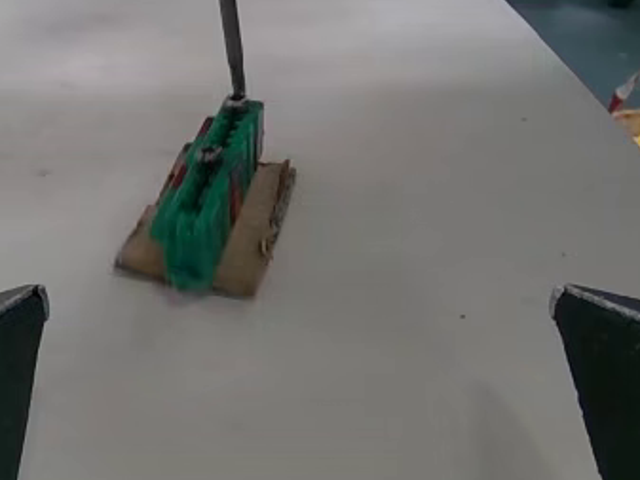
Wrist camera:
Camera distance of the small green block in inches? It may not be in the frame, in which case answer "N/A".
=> 5.5 in or so.
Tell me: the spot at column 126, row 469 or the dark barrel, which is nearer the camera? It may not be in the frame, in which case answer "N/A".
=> N/A
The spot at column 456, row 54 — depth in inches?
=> It's about 8.4 in away.
